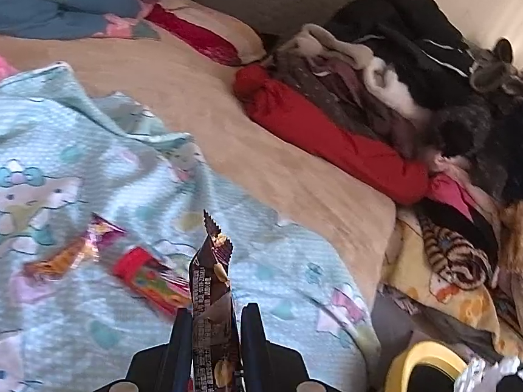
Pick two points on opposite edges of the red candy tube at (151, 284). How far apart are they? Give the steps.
Physical size ≈ 3.3 cm
Edges: (141, 297), (167, 265)
Size in pixels = √((167 − 141)² + (297 − 265)²) = 41 px
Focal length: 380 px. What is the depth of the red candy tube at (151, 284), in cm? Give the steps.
Depth = focal length × physical size / size in pixels = 380 × 3.3 / 41 = 30.6 cm
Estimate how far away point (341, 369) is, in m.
0.337
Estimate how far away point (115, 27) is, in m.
0.815
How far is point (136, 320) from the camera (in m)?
0.275
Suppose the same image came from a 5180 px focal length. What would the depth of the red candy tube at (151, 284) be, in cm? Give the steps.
Depth = focal length × physical size / size in pixels = 5180 × 3.3 / 41 = 416.9 cm
